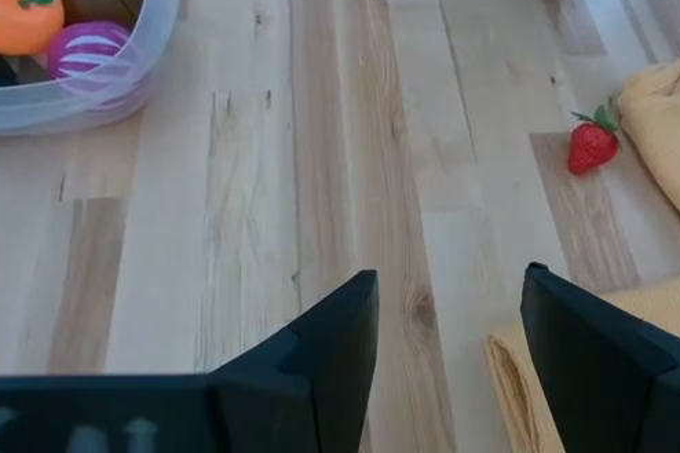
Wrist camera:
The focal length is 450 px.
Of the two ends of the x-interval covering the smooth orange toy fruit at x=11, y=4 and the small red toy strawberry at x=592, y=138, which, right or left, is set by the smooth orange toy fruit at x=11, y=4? Left
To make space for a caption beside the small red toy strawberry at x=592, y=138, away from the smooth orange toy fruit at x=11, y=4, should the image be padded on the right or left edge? Right
